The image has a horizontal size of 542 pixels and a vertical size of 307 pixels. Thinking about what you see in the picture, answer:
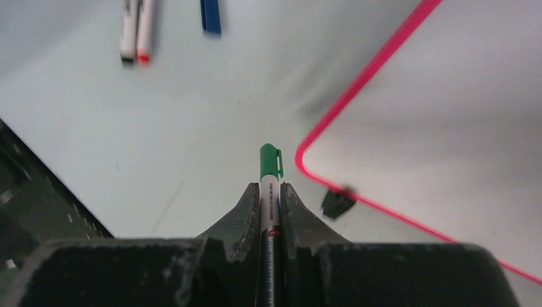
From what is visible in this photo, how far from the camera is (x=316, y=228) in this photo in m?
0.090

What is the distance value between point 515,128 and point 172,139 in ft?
0.762

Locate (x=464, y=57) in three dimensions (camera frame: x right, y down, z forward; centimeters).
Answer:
(9.4, -4.6, 13.8)

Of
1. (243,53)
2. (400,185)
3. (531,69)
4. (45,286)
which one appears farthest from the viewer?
(243,53)

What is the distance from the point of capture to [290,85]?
247 mm

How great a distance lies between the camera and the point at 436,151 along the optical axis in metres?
0.184

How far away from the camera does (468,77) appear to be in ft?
0.474

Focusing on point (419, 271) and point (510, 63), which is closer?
point (419, 271)

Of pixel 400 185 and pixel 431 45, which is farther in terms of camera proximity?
pixel 400 185

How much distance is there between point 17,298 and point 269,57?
0.769ft

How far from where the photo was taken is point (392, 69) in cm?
15.0

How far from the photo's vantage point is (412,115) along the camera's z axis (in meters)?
0.168

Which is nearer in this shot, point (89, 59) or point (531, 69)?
point (531, 69)

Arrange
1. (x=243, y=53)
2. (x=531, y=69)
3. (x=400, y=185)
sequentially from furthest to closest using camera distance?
(x=243, y=53) > (x=400, y=185) > (x=531, y=69)

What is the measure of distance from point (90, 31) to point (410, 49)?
0.226m

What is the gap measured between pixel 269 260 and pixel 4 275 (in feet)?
0.806

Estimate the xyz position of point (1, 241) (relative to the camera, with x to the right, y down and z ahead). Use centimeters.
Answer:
(-20.8, 6.8, 22.0)

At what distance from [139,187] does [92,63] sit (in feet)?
0.340

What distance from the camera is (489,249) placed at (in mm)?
254

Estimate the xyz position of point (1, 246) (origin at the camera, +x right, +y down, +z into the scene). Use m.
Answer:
(-0.208, 0.072, 0.220)

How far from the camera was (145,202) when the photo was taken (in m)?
0.238

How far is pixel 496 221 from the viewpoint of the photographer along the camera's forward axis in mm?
224

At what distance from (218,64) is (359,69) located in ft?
0.404
